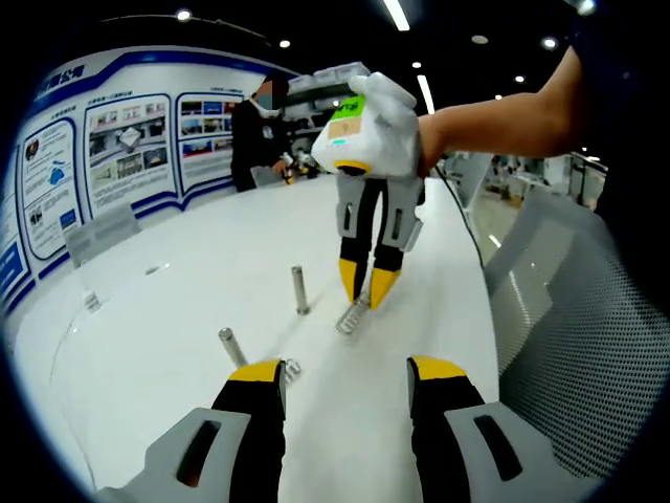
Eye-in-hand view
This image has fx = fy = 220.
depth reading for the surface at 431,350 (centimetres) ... 19.0
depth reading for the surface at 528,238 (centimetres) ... 23.6
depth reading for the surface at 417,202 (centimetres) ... 17.4
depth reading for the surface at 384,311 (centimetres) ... 24.8
